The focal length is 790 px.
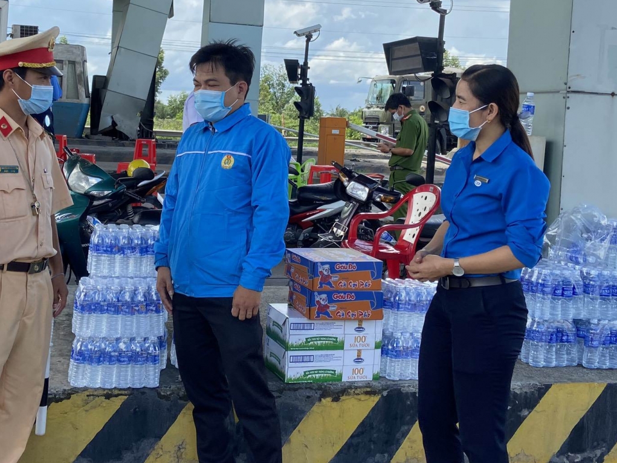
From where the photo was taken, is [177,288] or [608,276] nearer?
[177,288]

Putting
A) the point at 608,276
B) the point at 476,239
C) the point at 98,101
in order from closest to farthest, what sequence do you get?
the point at 476,239 < the point at 608,276 < the point at 98,101

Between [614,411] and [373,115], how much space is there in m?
29.4

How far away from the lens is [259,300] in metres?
3.11

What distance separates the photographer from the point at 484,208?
9.74 ft

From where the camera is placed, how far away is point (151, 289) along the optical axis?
380cm

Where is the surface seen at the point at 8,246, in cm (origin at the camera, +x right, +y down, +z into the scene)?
(-112, 6, 290)

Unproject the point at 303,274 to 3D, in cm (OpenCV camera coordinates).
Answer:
(-3, 20, 391)

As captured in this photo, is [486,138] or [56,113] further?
[56,113]

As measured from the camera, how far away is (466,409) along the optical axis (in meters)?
2.99

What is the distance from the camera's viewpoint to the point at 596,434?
14.1 ft

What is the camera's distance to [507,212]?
289cm

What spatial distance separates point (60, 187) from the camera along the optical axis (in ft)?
10.8

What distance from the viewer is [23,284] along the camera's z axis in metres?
2.95

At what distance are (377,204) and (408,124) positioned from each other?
1.12 m

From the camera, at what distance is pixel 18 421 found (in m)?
3.10

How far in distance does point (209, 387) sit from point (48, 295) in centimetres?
80

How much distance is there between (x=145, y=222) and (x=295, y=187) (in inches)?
93.9

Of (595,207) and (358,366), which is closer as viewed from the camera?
(358,366)

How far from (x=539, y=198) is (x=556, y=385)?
1.63m

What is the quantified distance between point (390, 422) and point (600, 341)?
4.40 ft

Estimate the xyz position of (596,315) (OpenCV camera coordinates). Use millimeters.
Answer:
(1579, 451, 4526)

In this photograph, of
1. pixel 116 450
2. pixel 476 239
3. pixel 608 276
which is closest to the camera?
pixel 476 239
